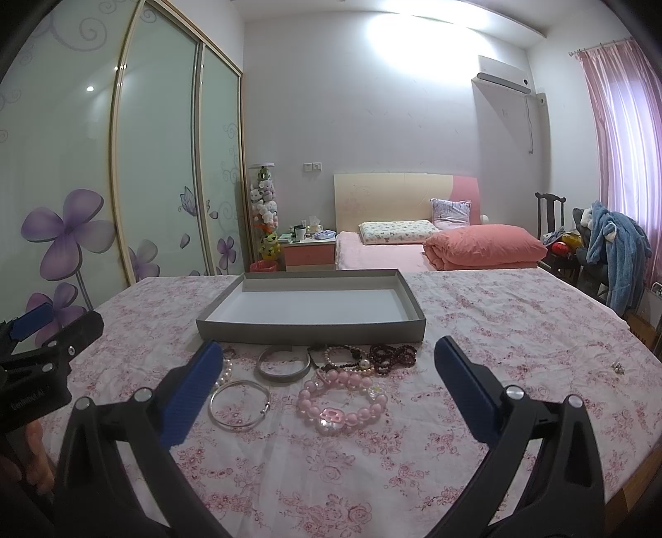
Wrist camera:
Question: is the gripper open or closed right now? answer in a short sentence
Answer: the gripper is open.

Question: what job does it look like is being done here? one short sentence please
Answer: it looks like bracelets are being picked up and put into the tray.

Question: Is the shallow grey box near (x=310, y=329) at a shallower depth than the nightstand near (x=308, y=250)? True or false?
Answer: True.

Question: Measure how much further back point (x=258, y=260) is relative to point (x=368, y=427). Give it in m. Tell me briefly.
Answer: Behind point (x=368, y=427), at a greater camera distance, sits point (x=258, y=260), by 2.26 m.

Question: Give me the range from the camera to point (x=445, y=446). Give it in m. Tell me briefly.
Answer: Relative to the camera, point (x=445, y=446) sits at a depth of 0.17 m.

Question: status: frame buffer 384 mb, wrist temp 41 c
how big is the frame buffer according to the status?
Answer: 384 mb

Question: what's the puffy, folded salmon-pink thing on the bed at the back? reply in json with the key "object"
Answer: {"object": "folded quilt"}

